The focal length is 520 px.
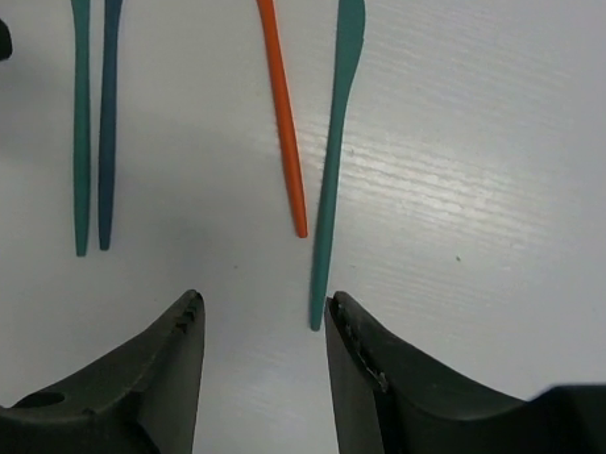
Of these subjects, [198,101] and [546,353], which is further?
[546,353]

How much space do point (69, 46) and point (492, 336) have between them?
0.271 metres

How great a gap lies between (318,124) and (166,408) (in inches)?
7.94

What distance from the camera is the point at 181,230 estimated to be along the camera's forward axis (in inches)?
10.72

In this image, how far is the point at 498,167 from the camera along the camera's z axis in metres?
0.277

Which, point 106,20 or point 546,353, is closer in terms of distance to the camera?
point 106,20

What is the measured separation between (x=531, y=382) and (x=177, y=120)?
237 mm

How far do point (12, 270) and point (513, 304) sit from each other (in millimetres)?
270

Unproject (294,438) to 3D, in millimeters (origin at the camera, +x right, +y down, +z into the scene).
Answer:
(-5, 117, 287)

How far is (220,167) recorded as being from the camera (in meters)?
0.270

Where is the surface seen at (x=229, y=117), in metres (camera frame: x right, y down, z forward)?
(-0.039, -0.057, 0.268)

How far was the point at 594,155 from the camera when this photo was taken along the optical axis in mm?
279

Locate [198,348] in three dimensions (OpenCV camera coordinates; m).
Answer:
(-0.027, 0.031, 0.132)

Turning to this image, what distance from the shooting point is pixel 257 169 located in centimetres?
27.1

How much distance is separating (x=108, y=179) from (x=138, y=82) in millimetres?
53

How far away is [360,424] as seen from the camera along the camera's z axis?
3.71 inches

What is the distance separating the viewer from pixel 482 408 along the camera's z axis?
0.069 metres

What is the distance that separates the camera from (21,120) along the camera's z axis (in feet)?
0.861

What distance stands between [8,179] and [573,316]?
1.020 feet

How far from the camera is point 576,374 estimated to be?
290 mm

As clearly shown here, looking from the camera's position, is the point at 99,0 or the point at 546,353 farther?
the point at 546,353
